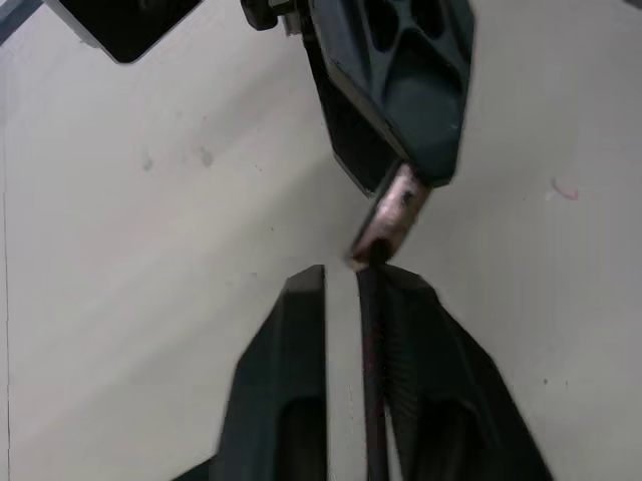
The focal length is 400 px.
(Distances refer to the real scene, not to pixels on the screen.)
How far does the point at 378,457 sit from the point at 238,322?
133 millimetres

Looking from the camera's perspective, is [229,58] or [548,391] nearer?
[548,391]

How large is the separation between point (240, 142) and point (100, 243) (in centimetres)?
11.9

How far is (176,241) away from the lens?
9.17 inches

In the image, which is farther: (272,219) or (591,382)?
(272,219)

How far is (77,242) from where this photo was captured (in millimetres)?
274

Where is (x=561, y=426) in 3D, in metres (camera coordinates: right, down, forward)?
(0.079, 0.061, 0.127)

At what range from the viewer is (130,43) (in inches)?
5.05

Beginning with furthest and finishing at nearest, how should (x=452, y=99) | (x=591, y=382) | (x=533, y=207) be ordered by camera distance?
(x=533, y=207) → (x=591, y=382) → (x=452, y=99)

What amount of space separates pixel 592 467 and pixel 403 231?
10.2 centimetres

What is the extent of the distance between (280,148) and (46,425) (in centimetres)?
21.0

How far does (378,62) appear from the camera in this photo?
74 mm

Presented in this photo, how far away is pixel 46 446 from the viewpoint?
0.725 feet

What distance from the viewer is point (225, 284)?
207 millimetres

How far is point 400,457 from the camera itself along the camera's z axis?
71 millimetres

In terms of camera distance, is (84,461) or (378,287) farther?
(84,461)

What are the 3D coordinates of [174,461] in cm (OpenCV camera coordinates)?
(-6.9, 10.4, 18.4)

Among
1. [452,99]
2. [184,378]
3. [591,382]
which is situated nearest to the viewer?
[452,99]

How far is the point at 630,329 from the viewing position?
128 millimetres

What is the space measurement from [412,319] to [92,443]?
0.705 feet

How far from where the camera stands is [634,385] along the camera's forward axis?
12.2 centimetres

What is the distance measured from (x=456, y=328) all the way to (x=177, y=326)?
17.4 centimetres

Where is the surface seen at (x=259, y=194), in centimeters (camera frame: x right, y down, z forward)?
(-3.3, -2.5, 21.8)
